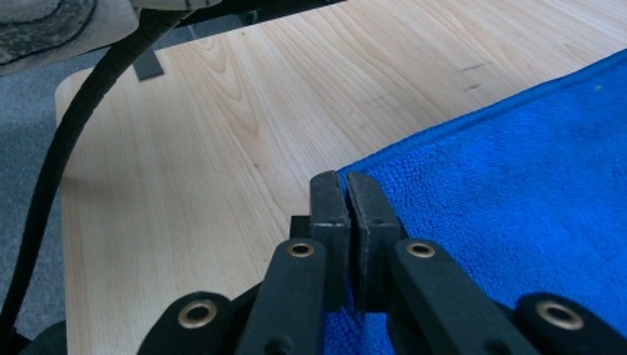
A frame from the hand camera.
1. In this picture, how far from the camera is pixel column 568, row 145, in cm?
Pixel column 568, row 145 sits about 18.8 cm away.
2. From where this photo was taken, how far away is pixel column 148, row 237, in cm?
Depth: 18.2 cm.
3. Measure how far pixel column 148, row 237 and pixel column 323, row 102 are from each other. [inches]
Roughly 5.9 in in a straight line.
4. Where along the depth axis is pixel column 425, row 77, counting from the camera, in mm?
262 mm from the camera.
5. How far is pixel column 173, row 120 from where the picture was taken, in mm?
Maybe 236 mm.
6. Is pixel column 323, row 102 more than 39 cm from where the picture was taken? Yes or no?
no
